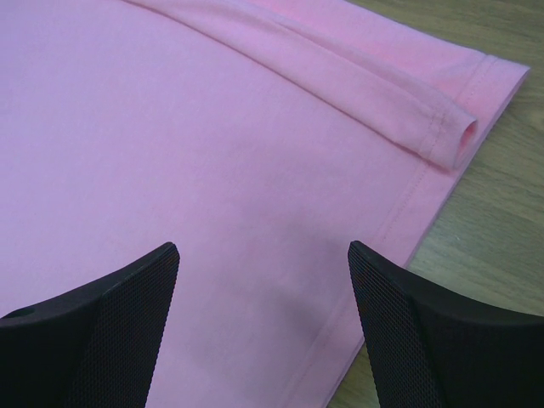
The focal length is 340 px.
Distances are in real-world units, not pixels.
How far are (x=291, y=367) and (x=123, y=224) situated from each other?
0.511 feet

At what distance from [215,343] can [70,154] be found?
190 mm

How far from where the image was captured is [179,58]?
25.5cm

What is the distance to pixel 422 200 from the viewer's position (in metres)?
0.199

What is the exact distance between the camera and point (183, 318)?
22.9cm

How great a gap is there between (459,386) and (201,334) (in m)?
0.188

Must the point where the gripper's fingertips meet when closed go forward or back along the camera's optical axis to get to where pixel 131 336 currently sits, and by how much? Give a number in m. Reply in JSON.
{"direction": "back", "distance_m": 0.047}

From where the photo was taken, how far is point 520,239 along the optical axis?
186mm

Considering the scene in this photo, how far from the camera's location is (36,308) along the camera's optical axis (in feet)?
0.264

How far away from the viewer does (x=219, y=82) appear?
0.244 metres

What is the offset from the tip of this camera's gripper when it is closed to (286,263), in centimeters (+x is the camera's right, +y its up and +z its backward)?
(1.4, -1.7, -6.7)

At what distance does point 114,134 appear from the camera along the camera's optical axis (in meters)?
0.262

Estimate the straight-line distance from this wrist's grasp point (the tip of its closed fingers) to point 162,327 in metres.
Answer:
0.051

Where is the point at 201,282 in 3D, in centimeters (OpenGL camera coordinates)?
(-4.9, -5.2, -22.9)

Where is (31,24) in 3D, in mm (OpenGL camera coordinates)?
(-218, 164, -299)

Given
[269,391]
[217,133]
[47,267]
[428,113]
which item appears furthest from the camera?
[47,267]

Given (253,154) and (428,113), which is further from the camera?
(253,154)

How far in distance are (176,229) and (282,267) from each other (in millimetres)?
81

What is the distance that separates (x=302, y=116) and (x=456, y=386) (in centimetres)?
18.7

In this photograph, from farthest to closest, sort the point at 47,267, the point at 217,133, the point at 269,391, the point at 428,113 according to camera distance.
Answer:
the point at 47,267, the point at 217,133, the point at 269,391, the point at 428,113

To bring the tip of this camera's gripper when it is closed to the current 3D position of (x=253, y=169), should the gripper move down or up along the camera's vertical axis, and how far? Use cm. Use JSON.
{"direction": "up", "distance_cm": 4.4}

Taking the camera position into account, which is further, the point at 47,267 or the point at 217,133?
the point at 47,267

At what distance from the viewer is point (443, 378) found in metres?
0.068

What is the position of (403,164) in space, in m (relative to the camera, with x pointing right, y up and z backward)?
(0.079, 0.026, -0.204)

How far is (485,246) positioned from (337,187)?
9.1 centimetres

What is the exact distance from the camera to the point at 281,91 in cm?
23.1

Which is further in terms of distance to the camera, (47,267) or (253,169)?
(47,267)
